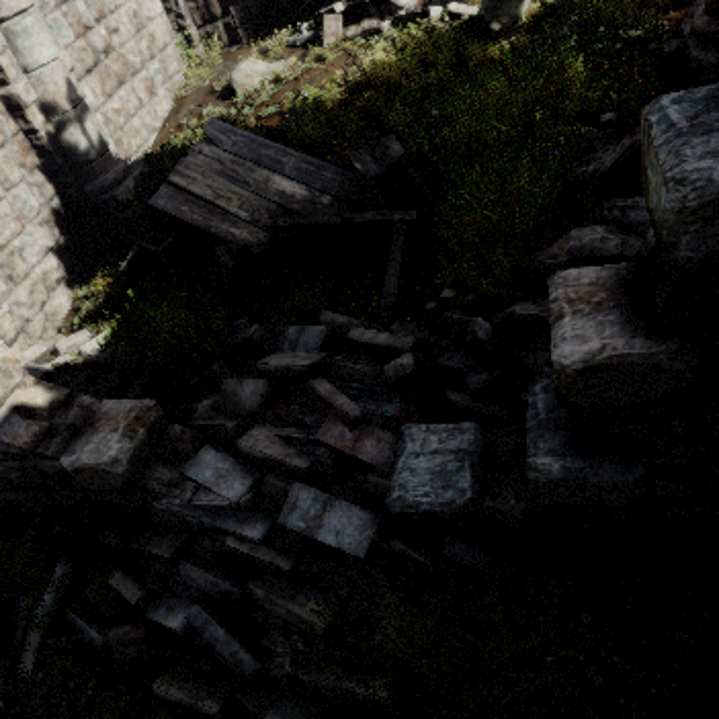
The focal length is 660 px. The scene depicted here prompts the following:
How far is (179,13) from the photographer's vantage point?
12.3m

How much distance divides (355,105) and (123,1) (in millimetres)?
4817

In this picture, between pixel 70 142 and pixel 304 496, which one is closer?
pixel 304 496

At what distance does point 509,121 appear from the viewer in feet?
25.7

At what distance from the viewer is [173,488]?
5.55m

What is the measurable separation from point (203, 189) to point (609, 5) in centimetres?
545

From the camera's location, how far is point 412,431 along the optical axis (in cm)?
538

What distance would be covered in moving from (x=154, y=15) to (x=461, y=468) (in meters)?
10.9

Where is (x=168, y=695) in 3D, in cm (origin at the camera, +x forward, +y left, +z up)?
(496, 154, -270)

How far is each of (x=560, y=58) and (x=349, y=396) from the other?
16.5ft

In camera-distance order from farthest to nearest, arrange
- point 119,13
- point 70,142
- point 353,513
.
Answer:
point 119,13
point 70,142
point 353,513

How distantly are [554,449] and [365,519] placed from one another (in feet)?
4.93

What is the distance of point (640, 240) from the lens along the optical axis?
5.69 metres

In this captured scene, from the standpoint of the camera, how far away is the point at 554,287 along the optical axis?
4.06 meters

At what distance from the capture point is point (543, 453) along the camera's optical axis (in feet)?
14.1

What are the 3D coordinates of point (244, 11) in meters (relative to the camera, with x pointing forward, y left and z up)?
(12.46, 2.22, 6.48)

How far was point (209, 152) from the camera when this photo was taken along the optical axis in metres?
8.62

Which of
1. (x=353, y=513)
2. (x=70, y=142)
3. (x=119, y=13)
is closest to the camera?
(x=353, y=513)

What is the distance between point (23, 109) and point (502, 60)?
251 inches

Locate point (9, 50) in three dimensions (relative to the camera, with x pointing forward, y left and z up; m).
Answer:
(8.20, 4.57, 4.00)

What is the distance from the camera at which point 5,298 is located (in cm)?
813

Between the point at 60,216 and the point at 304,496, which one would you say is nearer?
the point at 304,496
